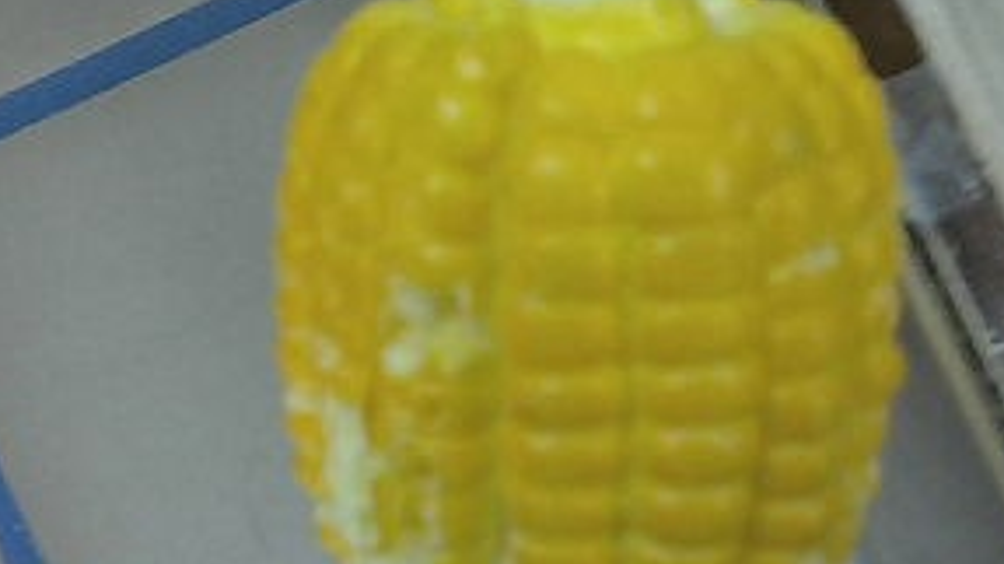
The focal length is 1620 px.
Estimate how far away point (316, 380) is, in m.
0.127
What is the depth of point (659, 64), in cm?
11.5
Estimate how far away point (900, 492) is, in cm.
41.3
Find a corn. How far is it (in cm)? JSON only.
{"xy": [592, 211], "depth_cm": 11.1}
